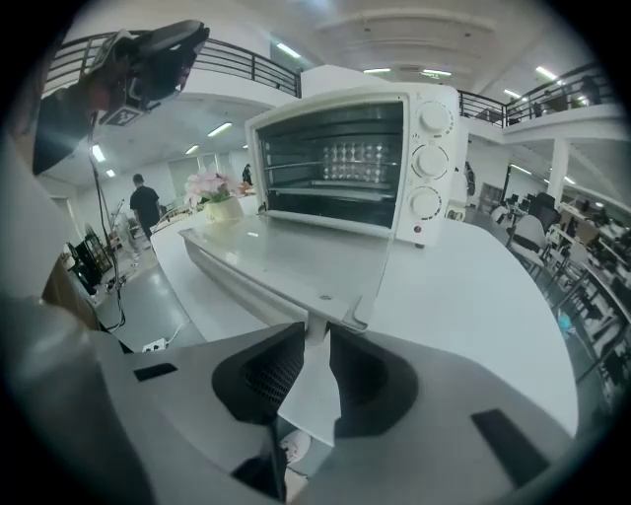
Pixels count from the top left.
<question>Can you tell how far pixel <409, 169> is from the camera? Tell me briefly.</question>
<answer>The camera is 7.0 in from pixel <409, 169>.</answer>
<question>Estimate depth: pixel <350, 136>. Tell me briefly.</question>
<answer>8.4 in from the camera.</answer>
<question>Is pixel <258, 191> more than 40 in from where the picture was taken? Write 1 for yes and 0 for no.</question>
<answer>0</answer>
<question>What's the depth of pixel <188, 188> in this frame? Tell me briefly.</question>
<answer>Roughly 11.4 in from the viewpoint.</answer>
